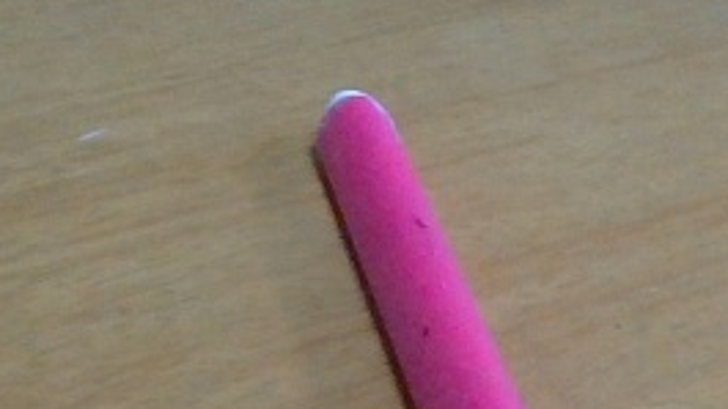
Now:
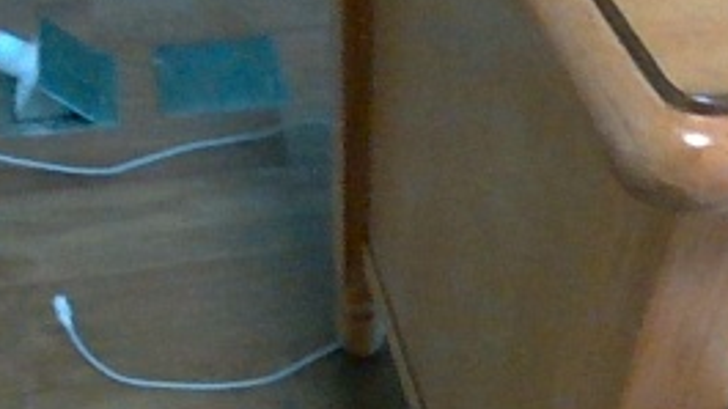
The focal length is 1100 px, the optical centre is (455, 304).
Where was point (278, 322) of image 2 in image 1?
out of view
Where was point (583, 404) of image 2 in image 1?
out of view
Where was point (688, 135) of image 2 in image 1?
out of view
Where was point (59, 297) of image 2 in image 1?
out of view
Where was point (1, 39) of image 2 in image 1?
out of view
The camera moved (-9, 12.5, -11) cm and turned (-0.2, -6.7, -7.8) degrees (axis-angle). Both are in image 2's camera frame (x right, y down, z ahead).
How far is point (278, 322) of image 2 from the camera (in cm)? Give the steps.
In image 1: out of view, so can't triangulate
Estimated depth ~ 88.2 cm
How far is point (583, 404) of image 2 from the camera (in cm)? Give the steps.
In image 1: out of view, so can't triangulate
Estimated depth ~ 32.4 cm
